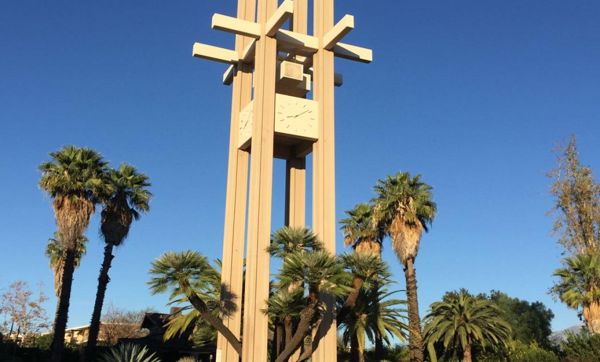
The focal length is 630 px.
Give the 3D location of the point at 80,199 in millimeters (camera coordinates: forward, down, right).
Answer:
(33948, 1006, -11860)

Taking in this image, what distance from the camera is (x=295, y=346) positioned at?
22.1 m

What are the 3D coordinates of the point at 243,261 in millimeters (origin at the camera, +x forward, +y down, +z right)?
(26999, 3436, -2424)

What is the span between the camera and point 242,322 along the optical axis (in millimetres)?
29518

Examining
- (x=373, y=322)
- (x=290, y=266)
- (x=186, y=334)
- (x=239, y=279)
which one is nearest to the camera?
(x=290, y=266)

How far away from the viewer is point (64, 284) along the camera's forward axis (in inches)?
1309

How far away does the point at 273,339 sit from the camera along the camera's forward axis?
2520 centimetres

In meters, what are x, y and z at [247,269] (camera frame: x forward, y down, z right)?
(23.94, 3.36, -2.00)

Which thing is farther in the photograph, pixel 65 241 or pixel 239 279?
pixel 65 241

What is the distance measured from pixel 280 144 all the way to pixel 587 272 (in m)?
17.9

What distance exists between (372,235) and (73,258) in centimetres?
1839

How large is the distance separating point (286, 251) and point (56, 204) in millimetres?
16634

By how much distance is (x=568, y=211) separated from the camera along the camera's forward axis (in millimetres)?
44034

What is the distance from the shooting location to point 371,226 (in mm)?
41285

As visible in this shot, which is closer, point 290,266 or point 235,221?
point 290,266

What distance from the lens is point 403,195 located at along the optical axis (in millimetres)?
38171

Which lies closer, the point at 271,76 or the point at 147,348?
the point at 271,76

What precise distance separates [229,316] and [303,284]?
4457 mm

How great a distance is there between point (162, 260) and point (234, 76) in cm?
1113

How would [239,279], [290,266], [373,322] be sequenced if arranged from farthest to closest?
[373,322] > [239,279] > [290,266]

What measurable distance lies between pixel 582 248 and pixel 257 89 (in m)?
28.5

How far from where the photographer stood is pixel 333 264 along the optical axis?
866 inches

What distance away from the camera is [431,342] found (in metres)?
36.6
